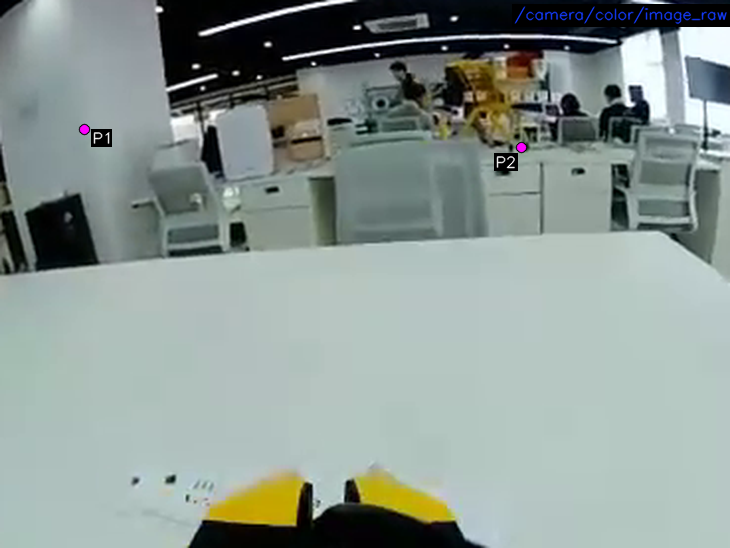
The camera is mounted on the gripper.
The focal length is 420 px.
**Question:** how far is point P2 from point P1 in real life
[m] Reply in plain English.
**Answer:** Point P1 and point P2 sit about 2.64 m from each other.

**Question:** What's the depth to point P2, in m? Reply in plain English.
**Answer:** Point P2 sits 2.27 m from the camera.

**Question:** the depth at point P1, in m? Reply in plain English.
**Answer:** The range from the camera to point P1 is 2.03 m.

